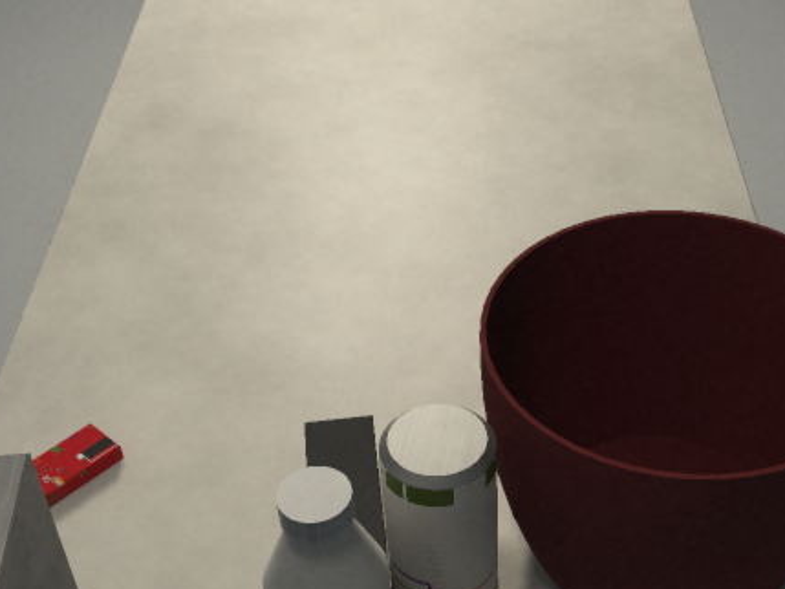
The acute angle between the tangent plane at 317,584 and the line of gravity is 22°.
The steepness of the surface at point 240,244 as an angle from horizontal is 0°.
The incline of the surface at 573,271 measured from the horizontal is 87°.
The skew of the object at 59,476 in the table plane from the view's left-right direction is 45°.
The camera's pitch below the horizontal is 39°.
